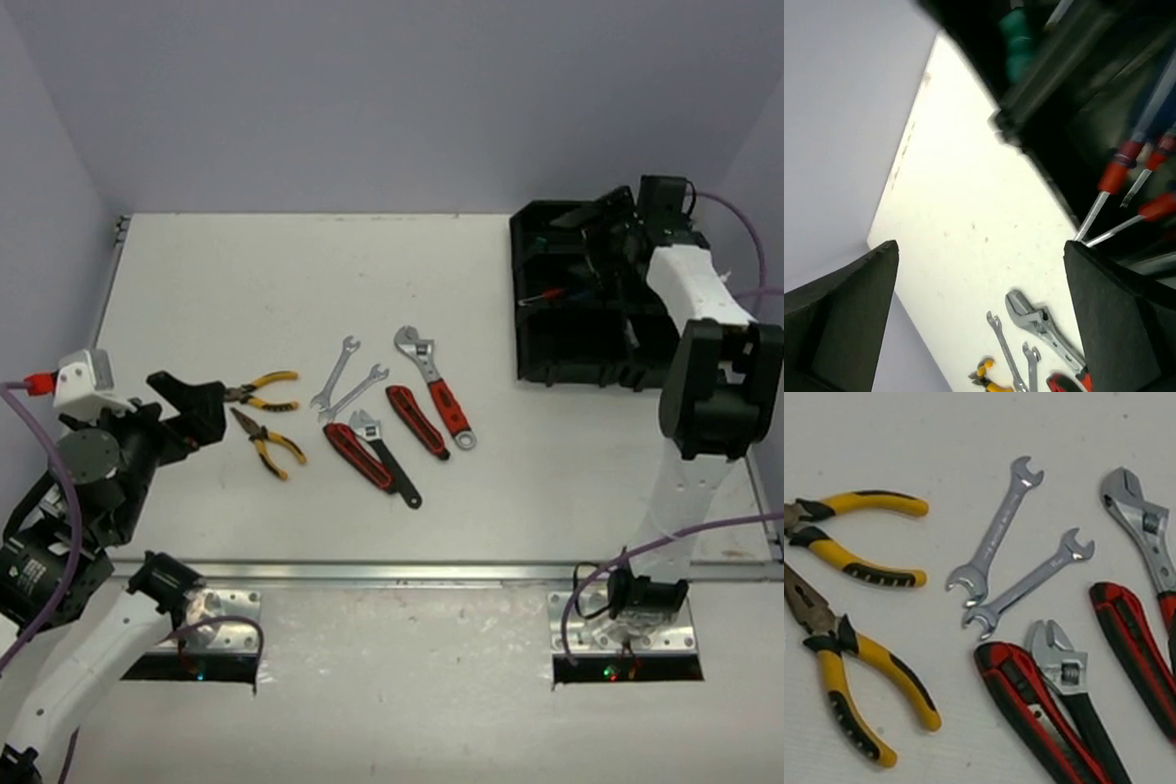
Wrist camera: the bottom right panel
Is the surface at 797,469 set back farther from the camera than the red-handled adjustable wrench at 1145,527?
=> No.
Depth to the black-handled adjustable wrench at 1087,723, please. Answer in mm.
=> About 483 millimeters.
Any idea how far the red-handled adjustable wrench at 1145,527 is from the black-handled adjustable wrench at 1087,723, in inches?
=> About 7.7 inches.
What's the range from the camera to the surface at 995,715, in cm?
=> About 46.4 centimeters.
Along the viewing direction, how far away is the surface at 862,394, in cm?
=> About 51.1 centimeters.
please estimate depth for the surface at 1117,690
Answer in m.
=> About 0.516 meters.
